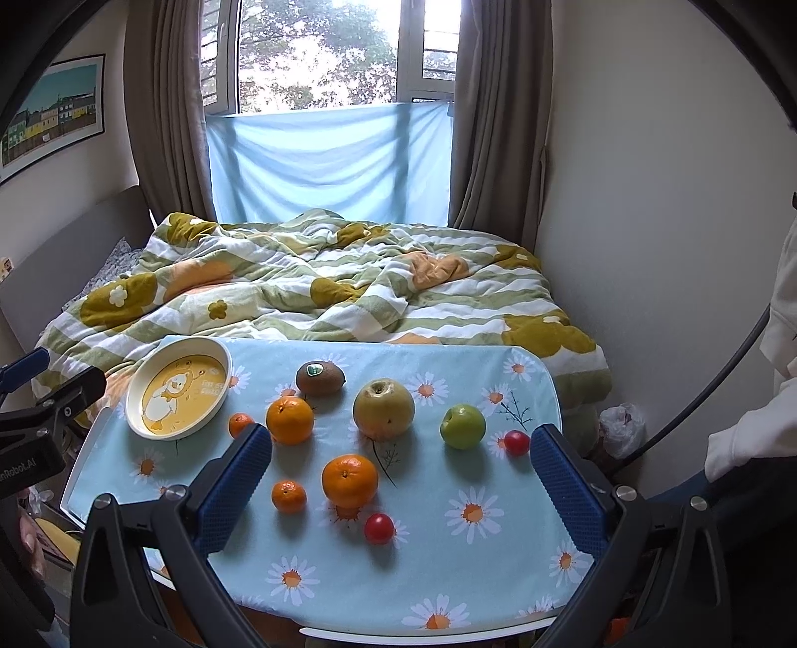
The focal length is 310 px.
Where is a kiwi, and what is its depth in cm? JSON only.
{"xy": [321, 379], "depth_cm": 38.7}
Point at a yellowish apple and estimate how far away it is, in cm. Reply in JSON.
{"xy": [383, 408], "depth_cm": 32.7}
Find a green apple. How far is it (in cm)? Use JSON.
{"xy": [463, 426], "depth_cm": 32.8}
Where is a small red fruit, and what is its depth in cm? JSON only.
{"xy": [515, 443], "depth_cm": 33.4}
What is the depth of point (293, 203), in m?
1.473
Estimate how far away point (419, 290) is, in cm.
94.5
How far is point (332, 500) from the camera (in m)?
0.272
